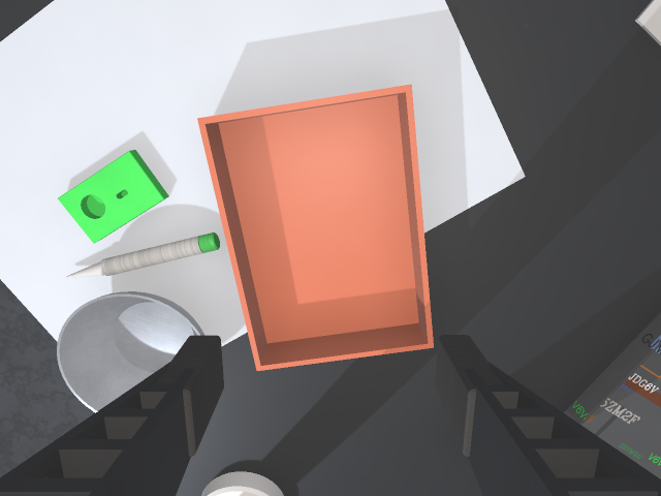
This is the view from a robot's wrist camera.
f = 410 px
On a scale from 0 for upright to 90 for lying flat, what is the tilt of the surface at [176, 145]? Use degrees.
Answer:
90
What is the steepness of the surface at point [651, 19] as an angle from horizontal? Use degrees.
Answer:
0
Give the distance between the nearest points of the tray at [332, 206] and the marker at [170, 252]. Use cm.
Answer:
1.6
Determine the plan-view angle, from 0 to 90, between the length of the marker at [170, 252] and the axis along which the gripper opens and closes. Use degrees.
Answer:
14
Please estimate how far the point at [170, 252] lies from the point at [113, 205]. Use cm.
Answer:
5.7
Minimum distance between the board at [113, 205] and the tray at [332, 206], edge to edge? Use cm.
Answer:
4.9
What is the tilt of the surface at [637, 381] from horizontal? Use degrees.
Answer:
0
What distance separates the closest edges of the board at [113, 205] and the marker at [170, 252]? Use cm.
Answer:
1.5
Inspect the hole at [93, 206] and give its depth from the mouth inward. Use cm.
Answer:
0.9
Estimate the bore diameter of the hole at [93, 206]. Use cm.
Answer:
1.9
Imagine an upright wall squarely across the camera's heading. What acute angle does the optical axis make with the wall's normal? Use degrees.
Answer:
73
